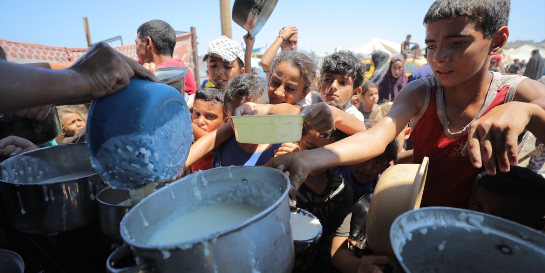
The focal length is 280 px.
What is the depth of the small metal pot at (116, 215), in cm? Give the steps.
Opposite edges: (116, 189), (116, 242)
Actual size ≈ 20.1 cm
Size in pixels = 242 - 189 = 53 px
Depth = focal length * actual size / size in pixels = 280 * 20.1 / 53 = 106.2 cm
